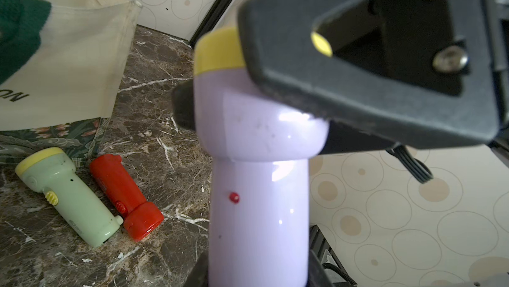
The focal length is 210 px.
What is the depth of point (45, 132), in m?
0.226
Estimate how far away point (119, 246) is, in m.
0.281
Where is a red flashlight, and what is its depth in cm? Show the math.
Pixel: (142, 214)
Opposite edges: (97, 158), (150, 231)
Size in the image = √((150 − 97)² + (231 − 158)²) = 90 px
True size ≈ 12.1 cm
Distance from the camera = focal length × true size / size in the image = 210 × 12.1 / 90 = 28.2 cm
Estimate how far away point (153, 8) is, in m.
0.593
